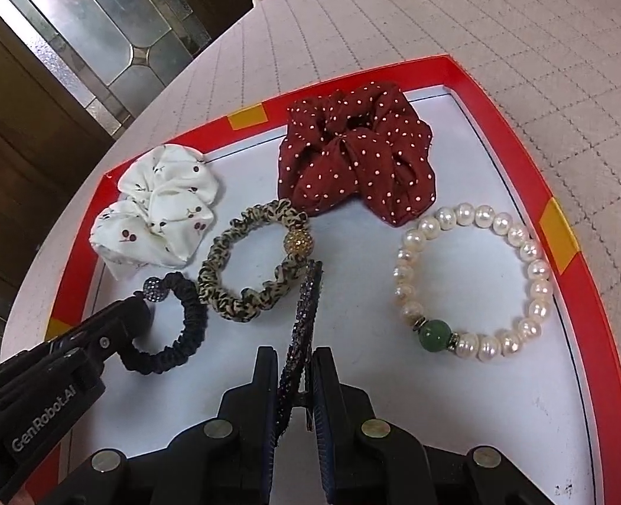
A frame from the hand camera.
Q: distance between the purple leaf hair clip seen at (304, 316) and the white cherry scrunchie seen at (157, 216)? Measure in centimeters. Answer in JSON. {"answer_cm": 11.4}
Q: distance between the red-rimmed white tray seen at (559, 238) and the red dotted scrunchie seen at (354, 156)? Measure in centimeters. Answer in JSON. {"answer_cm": 9.3}
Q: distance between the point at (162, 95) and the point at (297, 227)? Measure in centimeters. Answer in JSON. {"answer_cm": 34.5}
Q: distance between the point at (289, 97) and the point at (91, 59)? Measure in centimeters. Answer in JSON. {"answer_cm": 65.1}
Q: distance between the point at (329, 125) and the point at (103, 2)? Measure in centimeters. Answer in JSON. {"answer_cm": 74.8}
